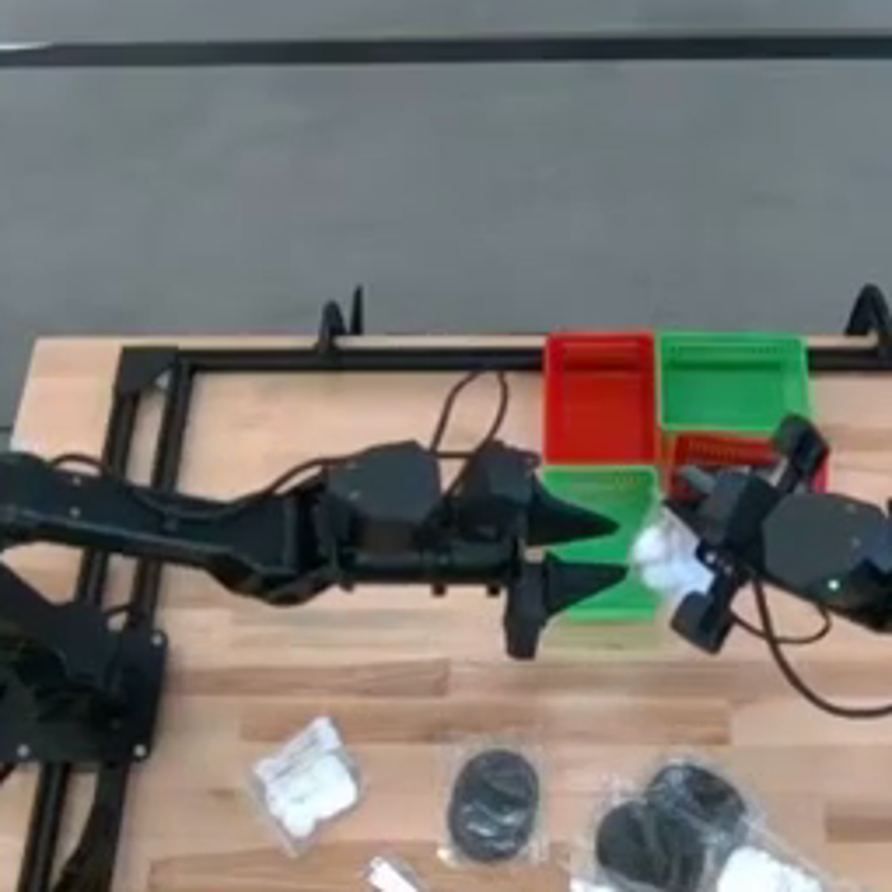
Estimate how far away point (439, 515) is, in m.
0.819
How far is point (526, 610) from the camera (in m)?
0.765
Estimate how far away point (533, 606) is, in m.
0.767
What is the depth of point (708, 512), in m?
0.757
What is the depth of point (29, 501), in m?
0.678
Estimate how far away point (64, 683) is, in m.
0.900
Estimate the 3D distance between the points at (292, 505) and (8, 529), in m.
0.187
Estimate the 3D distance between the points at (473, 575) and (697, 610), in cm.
16.6
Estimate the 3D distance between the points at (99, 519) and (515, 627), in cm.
27.9
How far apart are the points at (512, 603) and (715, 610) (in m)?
0.144
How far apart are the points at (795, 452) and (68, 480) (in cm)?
49.0
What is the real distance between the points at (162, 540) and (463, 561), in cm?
20.8
